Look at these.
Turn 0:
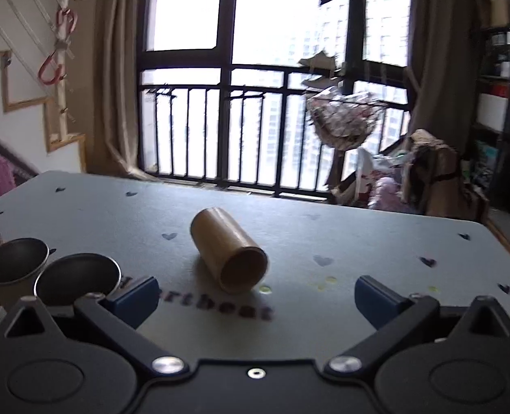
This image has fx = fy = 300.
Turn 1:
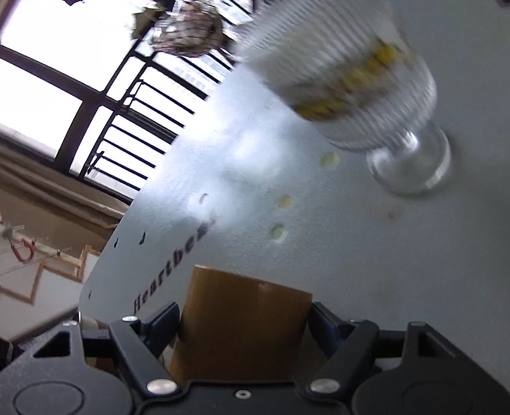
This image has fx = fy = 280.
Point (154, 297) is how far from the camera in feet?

1.0 feet

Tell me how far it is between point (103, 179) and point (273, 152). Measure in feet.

6.9 feet

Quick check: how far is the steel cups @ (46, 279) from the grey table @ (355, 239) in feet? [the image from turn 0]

1.5 feet

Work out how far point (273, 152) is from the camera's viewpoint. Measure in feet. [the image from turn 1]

0.8 feet

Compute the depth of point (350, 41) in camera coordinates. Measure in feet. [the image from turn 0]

5.3 feet

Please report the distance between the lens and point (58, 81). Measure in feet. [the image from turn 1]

4.7 feet

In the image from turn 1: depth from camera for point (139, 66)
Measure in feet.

5.1 feet

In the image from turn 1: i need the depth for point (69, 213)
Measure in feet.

5.9 feet

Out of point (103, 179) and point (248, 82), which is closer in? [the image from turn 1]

point (248, 82)

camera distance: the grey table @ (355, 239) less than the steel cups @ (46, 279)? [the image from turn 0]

nope

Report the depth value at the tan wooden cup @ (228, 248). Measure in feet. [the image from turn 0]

1.1 feet

